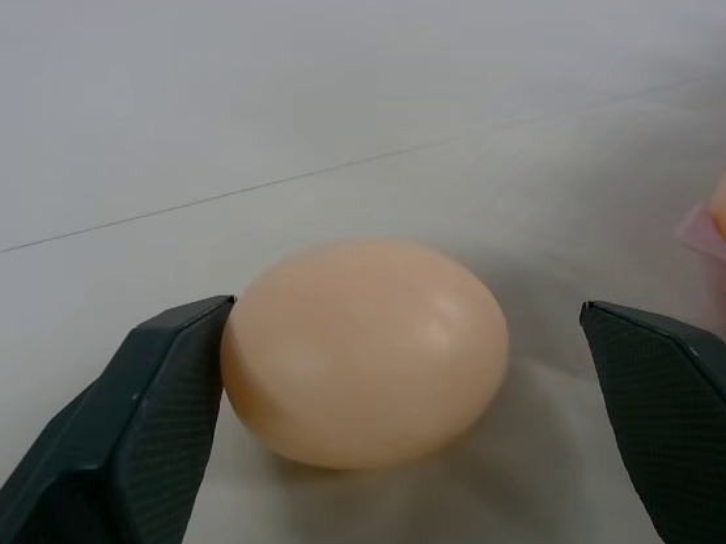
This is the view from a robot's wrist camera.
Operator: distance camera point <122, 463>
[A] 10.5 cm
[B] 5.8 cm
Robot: B
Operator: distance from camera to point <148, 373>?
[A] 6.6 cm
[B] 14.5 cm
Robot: A
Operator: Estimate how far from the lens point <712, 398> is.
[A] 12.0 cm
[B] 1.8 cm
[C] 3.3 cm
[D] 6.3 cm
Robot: D
